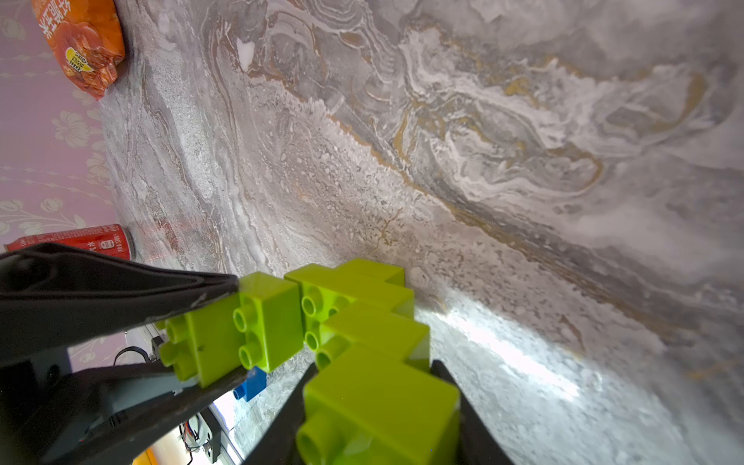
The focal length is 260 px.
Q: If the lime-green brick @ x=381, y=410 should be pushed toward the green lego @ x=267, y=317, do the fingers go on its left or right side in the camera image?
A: right
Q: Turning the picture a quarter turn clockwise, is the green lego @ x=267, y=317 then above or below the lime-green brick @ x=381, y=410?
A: above
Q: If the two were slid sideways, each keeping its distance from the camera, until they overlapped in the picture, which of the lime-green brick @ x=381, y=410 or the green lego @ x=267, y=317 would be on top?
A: the lime-green brick
